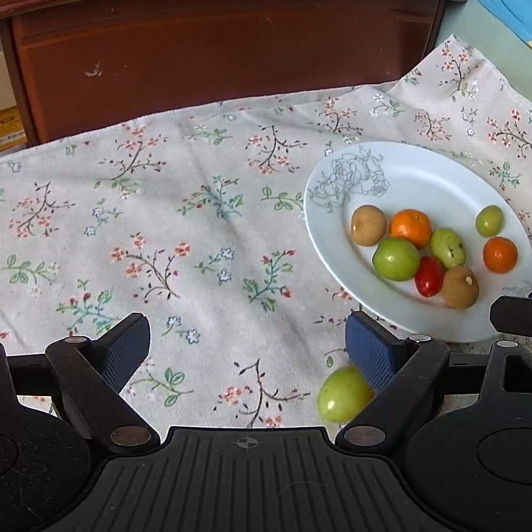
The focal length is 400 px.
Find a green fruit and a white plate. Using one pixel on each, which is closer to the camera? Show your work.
Green fruit: at (395, 258), depth ≈ 24.7 cm
White plate: at (395, 178), depth ≈ 33.6 cm
Compare the depths: 24.7 < 33.6
Closer to the camera: green fruit
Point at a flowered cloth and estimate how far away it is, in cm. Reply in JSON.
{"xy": [172, 217], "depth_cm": 28.7}
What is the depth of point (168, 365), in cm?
21.5
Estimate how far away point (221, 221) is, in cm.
28.9
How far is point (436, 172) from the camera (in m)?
0.341
